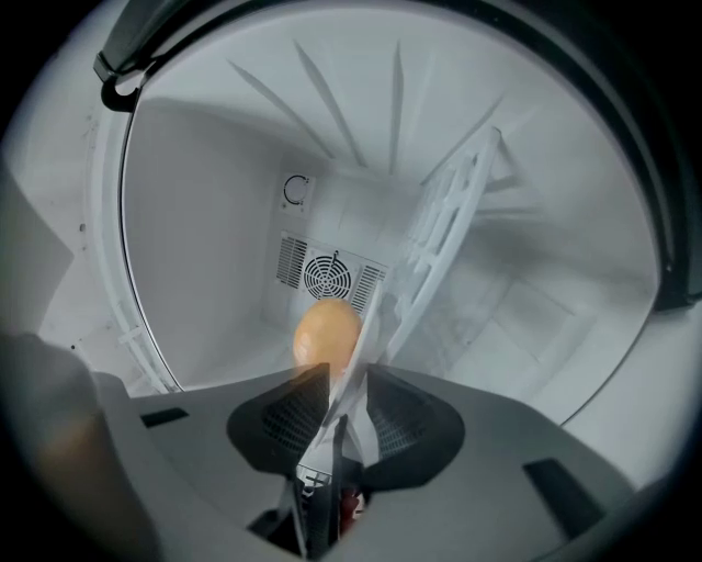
Question: Quick one: the spot at pixel (x=221, y=249) nearer the lens than the spot at pixel (x=276, y=364)?
[A] Yes [B] No
Answer: A

Question: Where along the depth axis is the spot at pixel (x=225, y=160), counting from the camera?
[A] 6.0 centimetres [B] 20.2 centimetres [C] 13.5 centimetres [D] 9.0 centimetres
Answer: C

Question: What's the depth of the fan vent located at (x=329, y=271) in this frame?
[A] 50.0 centimetres [B] 26.4 centimetres
Answer: B

Question: What depth does the camera see the spot at pixel (x=310, y=197) at?
[A] 23.1 centimetres [B] 36.9 centimetres [C] 58.7 centimetres
Answer: A

Question: Find the depth of the spot at pixel (x=264, y=167).
[A] 19.0 centimetres [B] 39.4 centimetres [C] 13.2 centimetres [D] 27.4 centimetres
Answer: A

Question: Give the depth of the spot at pixel (x=488, y=381) relative to the camera.
[A] 162.3 centimetres [B] 74.0 centimetres [C] 15.4 centimetres [D] 33.8 centimetres
Answer: C

